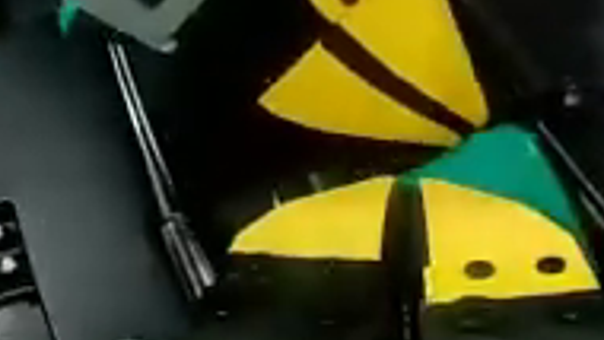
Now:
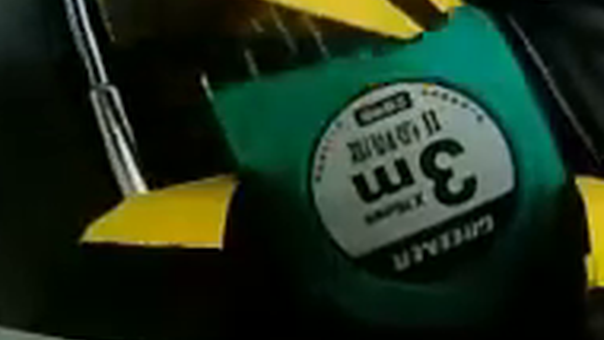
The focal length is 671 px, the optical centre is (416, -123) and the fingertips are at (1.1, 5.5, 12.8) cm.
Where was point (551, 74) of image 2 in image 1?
[581, 167]
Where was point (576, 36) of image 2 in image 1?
out of view
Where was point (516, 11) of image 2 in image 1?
[546, 119]
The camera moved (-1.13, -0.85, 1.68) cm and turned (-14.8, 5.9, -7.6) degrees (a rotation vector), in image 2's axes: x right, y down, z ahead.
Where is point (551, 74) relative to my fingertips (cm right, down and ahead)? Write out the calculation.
Same point in image 1: (581, 167)
Lens distortion: too large to triangulate
Estimated depth ≈ 14.0 cm
Right of the camera ≈ 3.0 cm
Down from the camera ≈ 4.3 cm
From the fingertips = (right, down, depth) − fingertips = (3.0, 4.3, 14.0) − (1.1, 5.5, 12.8) = (1.9, -1.2, 1.2) cm
Between the fingers? maybe
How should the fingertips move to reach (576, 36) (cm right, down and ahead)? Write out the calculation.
Same point in image 1: out of view, so can't triangulate
Estimated depth ≈ 15.3 cm
Right of the camera ≈ 3.8 cm
Down from the camera ≈ 3.8 cm
From the fingertips = (right, down, depth) − fingertips = (3.8, 3.8, 15.3) − (1.1, 5.5, 12.8) = (2.7, -1.7, 2.5) cm
Between the fingers? no
